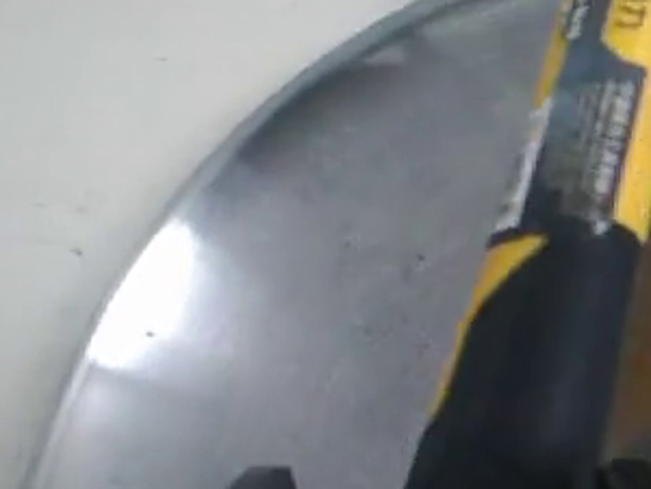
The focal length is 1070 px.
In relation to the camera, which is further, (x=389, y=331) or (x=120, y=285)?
(x=120, y=285)

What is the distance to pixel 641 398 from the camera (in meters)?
0.186

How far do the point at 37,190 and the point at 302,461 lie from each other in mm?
151

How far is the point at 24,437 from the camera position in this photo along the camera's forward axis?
27.7cm

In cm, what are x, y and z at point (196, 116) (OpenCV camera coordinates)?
(-3.6, -3.6, 30.9)

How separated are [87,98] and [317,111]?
0.115m

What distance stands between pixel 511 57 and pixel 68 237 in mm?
143

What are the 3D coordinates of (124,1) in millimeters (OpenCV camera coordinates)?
(-66, -80, 363)

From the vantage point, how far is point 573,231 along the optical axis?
5.07 inches

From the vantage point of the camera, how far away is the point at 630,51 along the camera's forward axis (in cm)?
13.9

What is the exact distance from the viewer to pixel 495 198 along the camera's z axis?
0.225 meters

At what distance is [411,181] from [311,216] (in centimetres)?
2.5

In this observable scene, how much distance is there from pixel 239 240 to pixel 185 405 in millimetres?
40

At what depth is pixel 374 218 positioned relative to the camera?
24.0 centimetres

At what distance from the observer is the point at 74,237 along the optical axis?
12.21 inches

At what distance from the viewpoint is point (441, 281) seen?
224 millimetres

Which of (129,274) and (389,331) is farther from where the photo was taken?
(129,274)

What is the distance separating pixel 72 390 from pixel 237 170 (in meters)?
0.063

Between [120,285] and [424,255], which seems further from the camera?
[120,285]

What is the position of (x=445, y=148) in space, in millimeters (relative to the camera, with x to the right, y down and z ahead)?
(27, -21, 236)

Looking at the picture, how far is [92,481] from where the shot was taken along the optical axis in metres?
0.238
